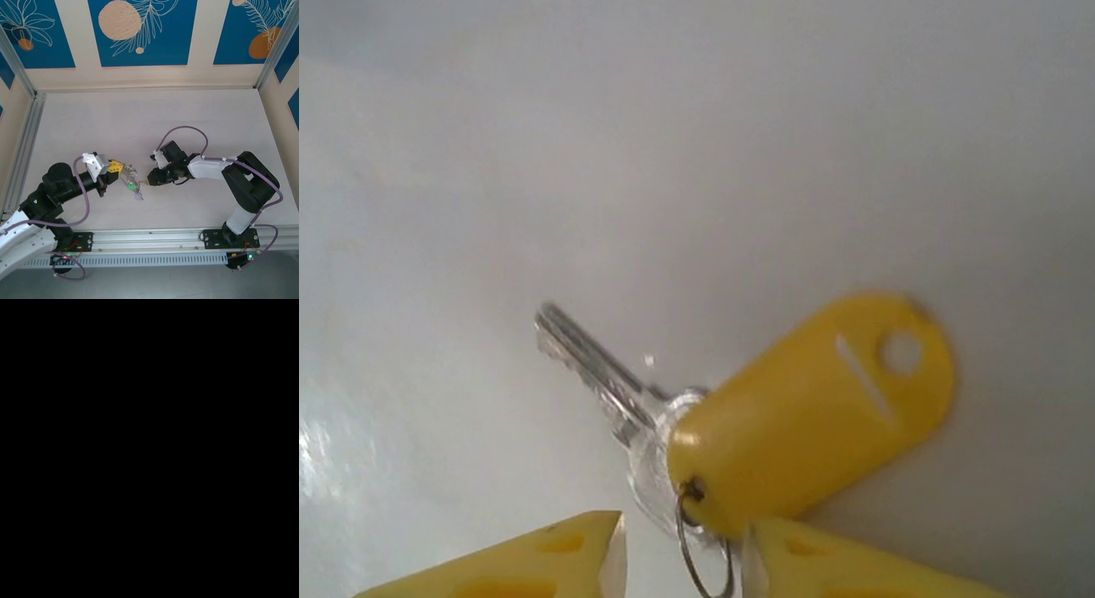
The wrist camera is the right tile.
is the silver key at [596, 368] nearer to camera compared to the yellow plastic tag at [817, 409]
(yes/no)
No.
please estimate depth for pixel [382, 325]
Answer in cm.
15.3 centimeters.
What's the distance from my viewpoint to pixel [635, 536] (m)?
0.114 meters.
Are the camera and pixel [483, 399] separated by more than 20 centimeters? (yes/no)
No.
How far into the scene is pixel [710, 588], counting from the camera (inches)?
4.1 inches.
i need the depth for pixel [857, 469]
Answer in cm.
8.9 centimeters.
